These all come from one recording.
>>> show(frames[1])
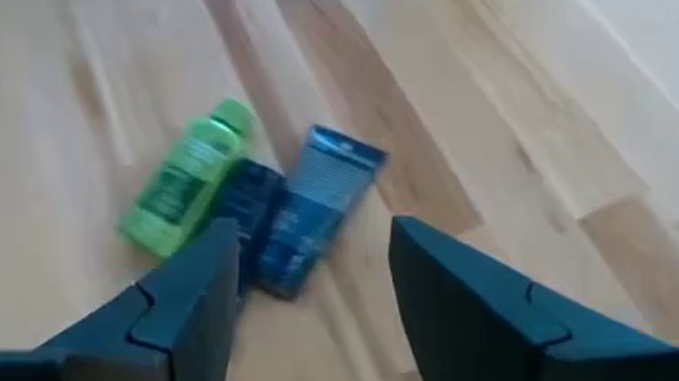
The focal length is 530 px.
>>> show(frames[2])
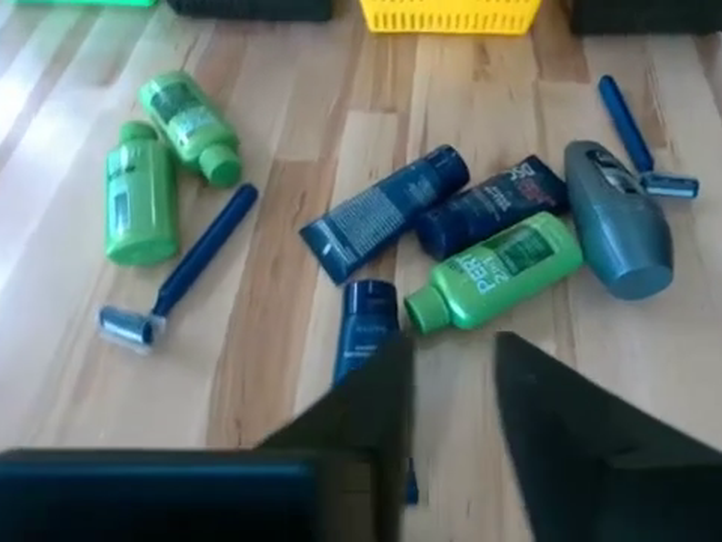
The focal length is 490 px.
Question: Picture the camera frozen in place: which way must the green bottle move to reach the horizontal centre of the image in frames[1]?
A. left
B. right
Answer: B

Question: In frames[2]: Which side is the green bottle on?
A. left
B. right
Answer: B

